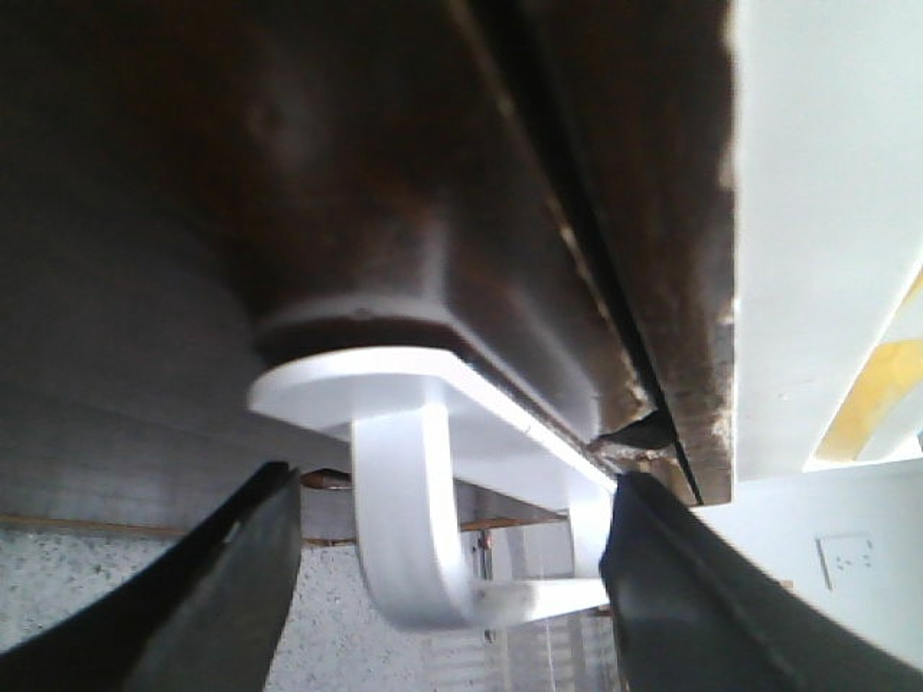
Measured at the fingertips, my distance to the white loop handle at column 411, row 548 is 1.5 centimeters.
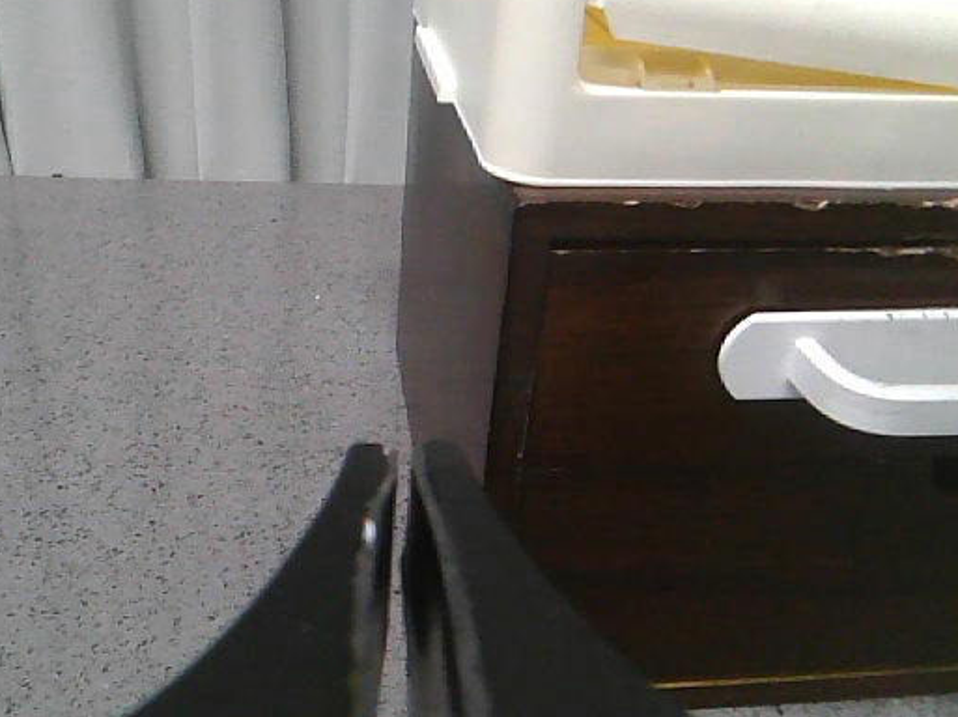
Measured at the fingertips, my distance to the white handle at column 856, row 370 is 20.5 centimeters.
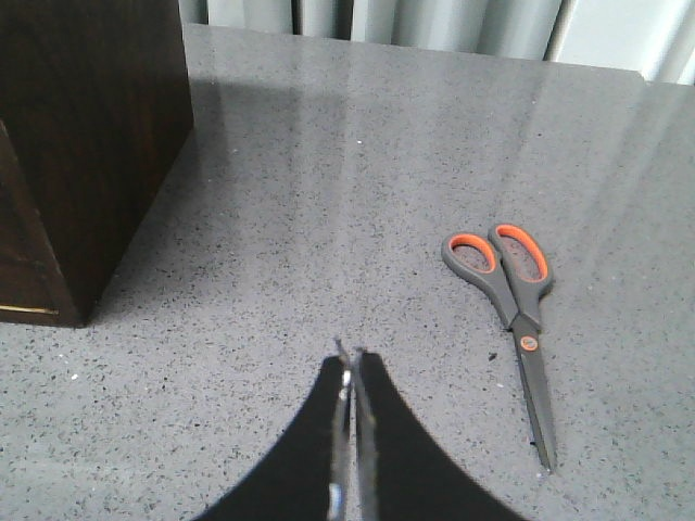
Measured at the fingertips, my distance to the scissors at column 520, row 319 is 26.4 centimeters.
